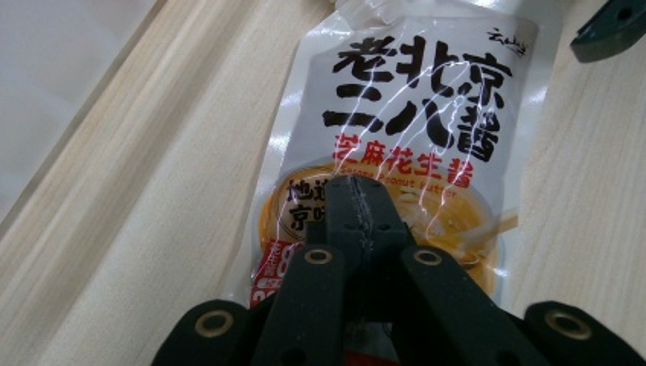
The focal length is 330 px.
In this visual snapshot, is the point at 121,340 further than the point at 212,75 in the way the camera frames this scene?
No

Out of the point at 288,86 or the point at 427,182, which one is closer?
the point at 427,182

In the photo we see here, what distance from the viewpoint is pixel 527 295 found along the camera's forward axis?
113 millimetres

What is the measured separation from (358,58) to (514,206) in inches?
3.11

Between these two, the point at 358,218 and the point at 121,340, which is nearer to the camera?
the point at 358,218

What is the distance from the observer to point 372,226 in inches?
2.89

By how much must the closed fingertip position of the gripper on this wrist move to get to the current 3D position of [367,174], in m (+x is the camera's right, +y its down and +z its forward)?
(0.002, -0.009, -0.024)

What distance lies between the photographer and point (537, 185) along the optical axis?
0.123 m

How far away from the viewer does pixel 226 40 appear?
0.125 meters

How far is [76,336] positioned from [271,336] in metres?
0.085

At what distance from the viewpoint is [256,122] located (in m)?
0.119

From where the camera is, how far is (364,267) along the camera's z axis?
0.073 m

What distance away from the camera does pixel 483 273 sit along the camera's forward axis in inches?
3.57

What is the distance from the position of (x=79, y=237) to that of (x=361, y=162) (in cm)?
9.3

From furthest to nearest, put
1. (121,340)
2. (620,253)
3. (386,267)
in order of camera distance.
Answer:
(620,253), (121,340), (386,267)

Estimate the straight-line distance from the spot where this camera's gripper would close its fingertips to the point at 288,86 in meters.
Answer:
0.048

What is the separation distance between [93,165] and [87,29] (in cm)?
4.2

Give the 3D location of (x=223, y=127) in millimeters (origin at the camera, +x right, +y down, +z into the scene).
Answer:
(-35, -20, 117)

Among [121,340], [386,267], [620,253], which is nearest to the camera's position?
[386,267]

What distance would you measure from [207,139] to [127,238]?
0.136 feet

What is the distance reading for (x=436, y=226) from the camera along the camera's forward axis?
86mm

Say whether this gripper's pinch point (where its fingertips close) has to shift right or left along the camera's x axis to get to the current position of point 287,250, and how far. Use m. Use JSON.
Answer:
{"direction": "left", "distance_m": 0.020}

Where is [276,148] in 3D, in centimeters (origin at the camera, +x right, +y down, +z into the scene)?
(-1.6, -1.2, 11.5)

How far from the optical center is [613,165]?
5.03 inches

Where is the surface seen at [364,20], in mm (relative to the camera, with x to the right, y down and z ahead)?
(13, -50, 102)

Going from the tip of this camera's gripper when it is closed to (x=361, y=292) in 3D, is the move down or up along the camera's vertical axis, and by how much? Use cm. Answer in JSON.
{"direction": "down", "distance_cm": 1.8}

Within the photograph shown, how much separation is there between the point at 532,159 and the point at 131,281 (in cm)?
14.8
